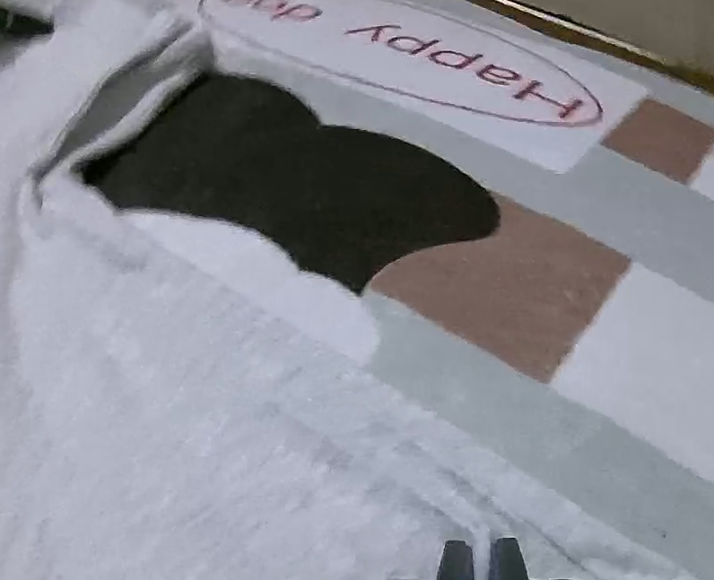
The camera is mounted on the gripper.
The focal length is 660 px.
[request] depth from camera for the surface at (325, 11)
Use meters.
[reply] 0.381 meters.
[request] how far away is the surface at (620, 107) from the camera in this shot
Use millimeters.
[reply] 302 millimeters.
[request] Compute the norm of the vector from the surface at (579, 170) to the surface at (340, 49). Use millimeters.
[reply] 150 millimeters.
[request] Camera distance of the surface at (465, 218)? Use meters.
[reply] 0.244 meters.
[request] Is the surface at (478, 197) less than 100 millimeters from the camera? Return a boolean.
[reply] False
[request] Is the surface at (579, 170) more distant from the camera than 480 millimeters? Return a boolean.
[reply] False
